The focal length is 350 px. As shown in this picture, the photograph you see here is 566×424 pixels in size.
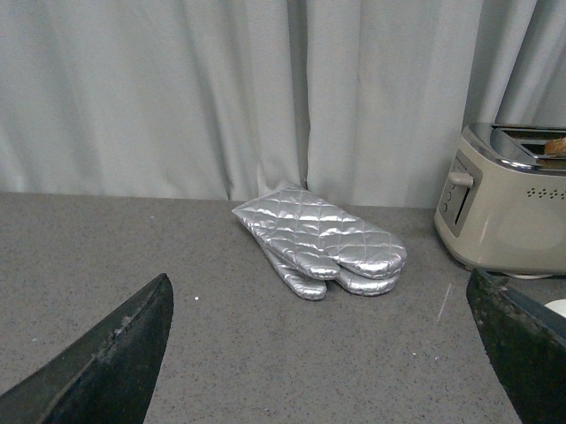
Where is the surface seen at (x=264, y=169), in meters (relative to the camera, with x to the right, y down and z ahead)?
(-0.033, -0.088, 0.642)

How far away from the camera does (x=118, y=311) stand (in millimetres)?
80

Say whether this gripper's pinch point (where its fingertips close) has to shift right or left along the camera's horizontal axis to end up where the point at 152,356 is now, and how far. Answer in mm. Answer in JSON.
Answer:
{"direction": "left", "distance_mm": 42}

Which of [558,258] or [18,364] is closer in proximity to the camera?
[18,364]

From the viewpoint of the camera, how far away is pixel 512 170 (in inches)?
17.12

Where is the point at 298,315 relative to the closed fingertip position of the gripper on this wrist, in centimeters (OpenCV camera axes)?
(1.0, 10.9, 35.4)

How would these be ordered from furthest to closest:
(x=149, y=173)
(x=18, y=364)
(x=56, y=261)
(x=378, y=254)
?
(x=149, y=173) > (x=56, y=261) > (x=378, y=254) > (x=18, y=364)

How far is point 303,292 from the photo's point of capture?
18.64 inches

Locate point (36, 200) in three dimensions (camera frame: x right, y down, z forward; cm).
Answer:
(-47.7, -3.4, 67.8)

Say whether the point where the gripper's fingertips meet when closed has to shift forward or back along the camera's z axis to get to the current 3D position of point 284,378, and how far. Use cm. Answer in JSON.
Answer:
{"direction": "forward", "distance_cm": 27.8}

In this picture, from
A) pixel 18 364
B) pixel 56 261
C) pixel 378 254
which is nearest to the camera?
pixel 18 364

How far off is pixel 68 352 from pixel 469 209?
0.53 meters

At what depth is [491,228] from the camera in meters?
0.48

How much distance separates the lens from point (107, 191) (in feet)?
2.27

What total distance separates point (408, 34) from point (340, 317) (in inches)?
16.61

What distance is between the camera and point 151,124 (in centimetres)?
61.3

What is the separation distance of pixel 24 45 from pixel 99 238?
1.053 ft

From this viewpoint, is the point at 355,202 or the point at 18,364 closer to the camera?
the point at 18,364

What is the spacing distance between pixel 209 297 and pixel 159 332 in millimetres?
404

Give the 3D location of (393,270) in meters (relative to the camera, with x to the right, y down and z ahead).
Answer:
(0.149, 0.072, 0.477)

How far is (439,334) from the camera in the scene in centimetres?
43.6

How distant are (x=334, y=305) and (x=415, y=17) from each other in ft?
1.40

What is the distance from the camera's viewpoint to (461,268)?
21.42 inches

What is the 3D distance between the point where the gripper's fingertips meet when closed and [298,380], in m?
0.32

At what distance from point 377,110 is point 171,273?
1.376 ft

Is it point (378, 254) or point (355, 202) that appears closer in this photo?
point (378, 254)

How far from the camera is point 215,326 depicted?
0.44 m
